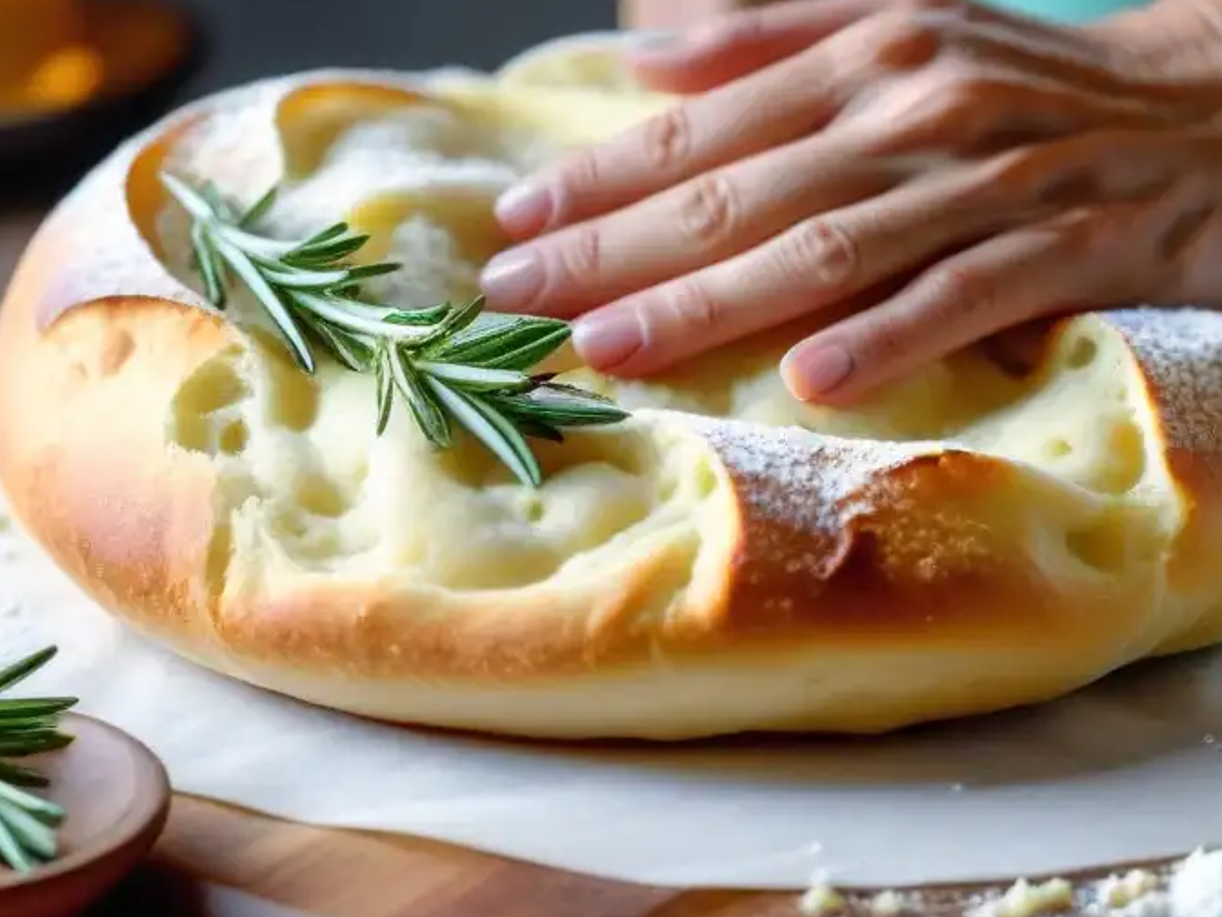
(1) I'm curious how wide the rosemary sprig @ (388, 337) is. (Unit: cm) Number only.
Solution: 3.3
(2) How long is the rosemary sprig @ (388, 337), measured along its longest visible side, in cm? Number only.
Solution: 10.1
